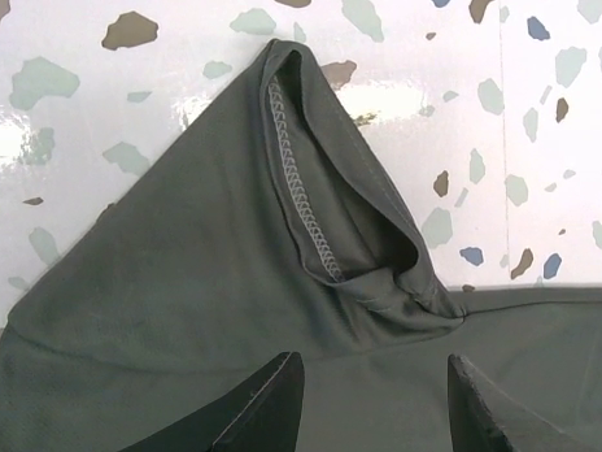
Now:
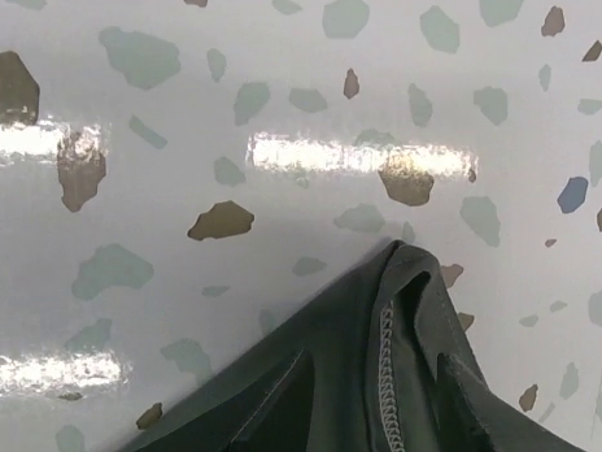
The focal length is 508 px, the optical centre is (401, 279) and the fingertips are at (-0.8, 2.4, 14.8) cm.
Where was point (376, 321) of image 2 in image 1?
[268, 112]
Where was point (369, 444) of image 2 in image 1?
[287, 226]
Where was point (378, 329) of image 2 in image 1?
[271, 120]
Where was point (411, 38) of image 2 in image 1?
out of view
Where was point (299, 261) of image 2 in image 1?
[206, 65]
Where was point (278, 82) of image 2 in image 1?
out of view
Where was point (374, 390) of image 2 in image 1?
[282, 177]
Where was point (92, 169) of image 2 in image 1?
out of view
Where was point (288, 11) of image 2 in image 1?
out of view
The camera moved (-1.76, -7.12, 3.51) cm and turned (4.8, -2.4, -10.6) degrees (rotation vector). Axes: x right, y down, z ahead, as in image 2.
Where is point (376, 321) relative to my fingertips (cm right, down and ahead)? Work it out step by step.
In image 1: (268, 112)
Lens distortion: small
Without the rotation = (268, 112) rotated by (-4.8, 2.4, 10.6) degrees = (321, 140)
Disparity in y = 140 - 321 = -181 px
Pixels from centre = 140 - 279 = -139 px
Depth = (focal length * move down - pixels from centre * move ahead) / disparity = (508 * (-7.12) - (-139) * 3.51) / (-181) = (-3616.96 - (-487.89)) / (-181) = -3129.07 / (-181) = 17.3 cm
Right of the camera = (x - centre x) * depth / focal length = (376 - 401) * 17.3 / 508 = -0.9 cm
Down from the camera = (y - centre y) * depth / focal length = (321 - 279) * 17.3 / 508 = 1.4 cm
From the fingertips = (right, down, depth) - fingertips = (-0.9, 1.4, 17.3) - (-0.8, 2.4, 14.8) = (-0.1, -1.0, 2.5) cm
Would the fingertips close on that exact spot? no
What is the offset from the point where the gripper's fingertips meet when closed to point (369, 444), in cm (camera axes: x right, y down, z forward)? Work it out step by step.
In image 1: (287, 226)
Lens distortion: small
Without the rotation = (287, 226) rotated by (-4.8, 2.4, 10.6) degrees = (317, 251)
Disparity in y = 251 - 444 = -193 px
Pixels from centre = 251 - 279 = -28 px
Depth = (focal length * move down - pixels from centre * move ahead) / disparity = (508 * (-7.12) - (-28) * 3.51) / (-193) = (-3616.96 - (-98.28)) / (-193) = -3518.68 / (-193) = 18.2 cm
Right of the camera = (x - centre x) * depth / focal length = (369 - 401) * 18.2 / 508 = -1.1 cm
Down from the camera = (y - centre y) * depth / focal length = (444 - 279) * 18.2 / 508 = 5.9 cm
From the fingertips = (right, down, depth) - fingertips = (-1.1, 5.9, 18.2) - (-0.8, 2.4, 14.8) = (-0.3, 3.5, 3.4) cm
Would the fingertips close on that exact spot? no
